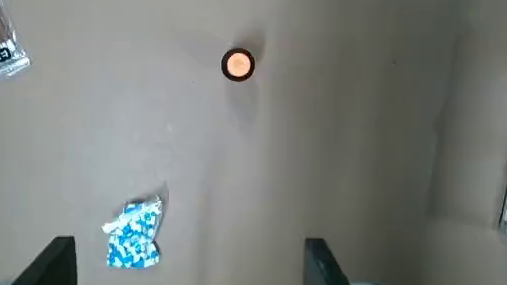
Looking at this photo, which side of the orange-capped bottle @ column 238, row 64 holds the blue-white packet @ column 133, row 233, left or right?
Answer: Left.
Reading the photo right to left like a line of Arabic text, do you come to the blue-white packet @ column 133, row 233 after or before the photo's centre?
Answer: After.
